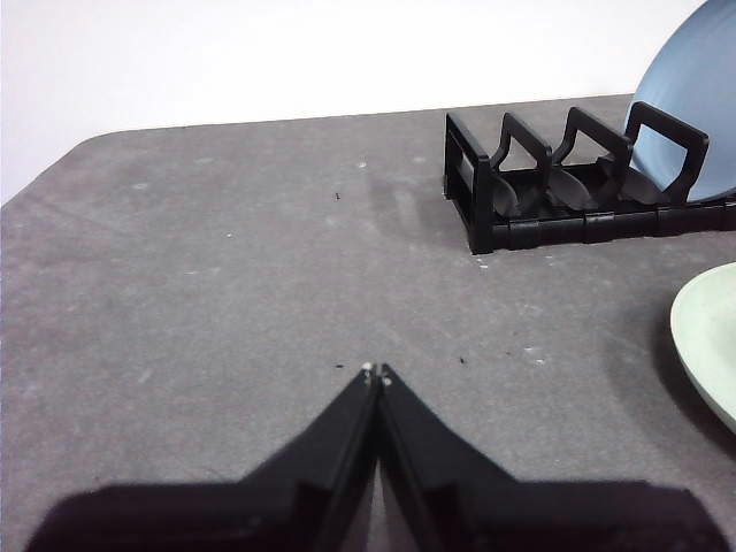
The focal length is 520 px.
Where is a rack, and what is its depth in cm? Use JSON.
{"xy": [553, 201], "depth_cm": 42.6}
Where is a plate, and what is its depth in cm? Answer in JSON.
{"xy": [704, 307], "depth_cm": 31.6}
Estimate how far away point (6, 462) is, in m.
0.26
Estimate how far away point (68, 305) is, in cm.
37.3
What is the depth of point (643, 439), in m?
0.26
